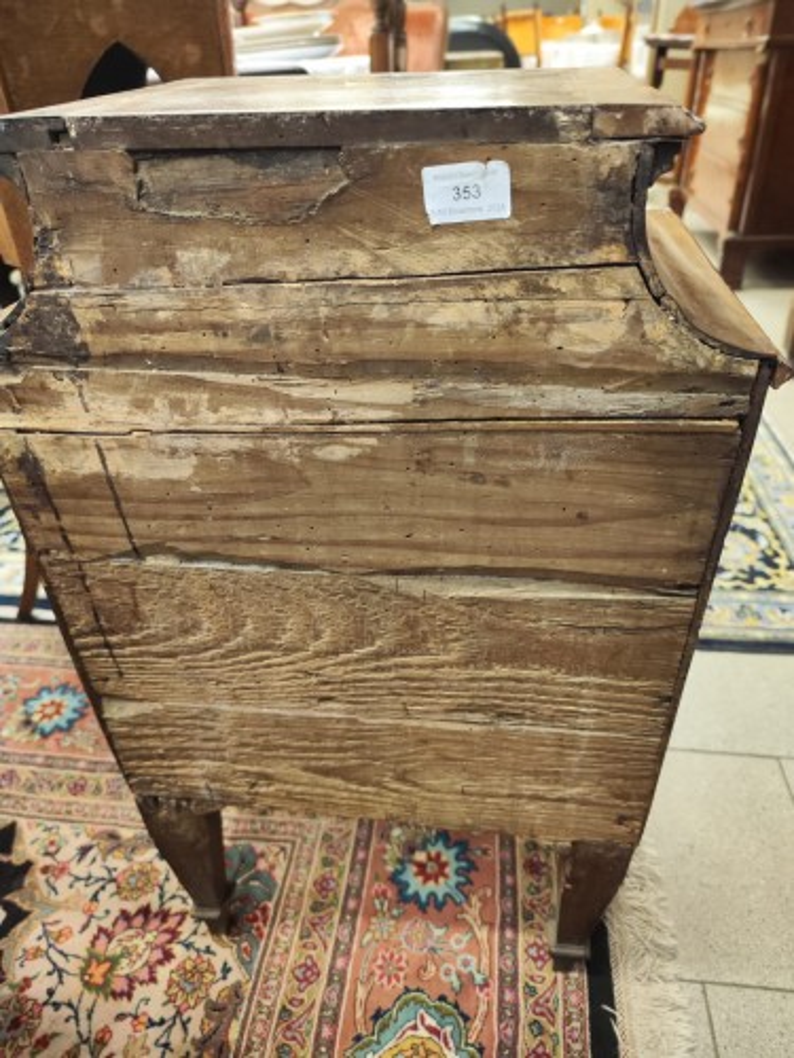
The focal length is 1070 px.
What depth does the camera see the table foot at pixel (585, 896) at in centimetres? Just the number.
90

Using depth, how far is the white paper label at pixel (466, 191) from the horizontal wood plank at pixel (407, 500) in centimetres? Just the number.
20

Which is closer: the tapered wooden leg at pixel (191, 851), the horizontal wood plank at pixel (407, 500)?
horizontal wood plank

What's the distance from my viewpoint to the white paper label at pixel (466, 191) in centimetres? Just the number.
61

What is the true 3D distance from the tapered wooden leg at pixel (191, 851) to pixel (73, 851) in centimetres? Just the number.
23

